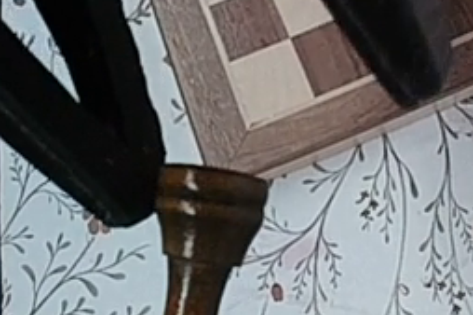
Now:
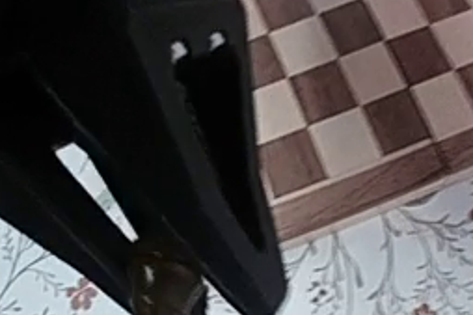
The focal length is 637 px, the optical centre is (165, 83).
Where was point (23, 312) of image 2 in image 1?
[35, 239]
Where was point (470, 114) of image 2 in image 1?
out of view
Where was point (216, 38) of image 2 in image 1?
moved
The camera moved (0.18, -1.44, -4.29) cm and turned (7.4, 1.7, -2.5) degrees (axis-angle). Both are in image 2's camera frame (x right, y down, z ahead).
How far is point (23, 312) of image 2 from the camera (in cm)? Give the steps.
Match in image 1: (35, 239)
Lens distortion: too large to triangulate
Depth ≈ 34.2 cm
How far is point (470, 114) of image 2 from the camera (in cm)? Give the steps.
Match in image 1: out of view, so can't triangulate
Depth ≈ 30.5 cm
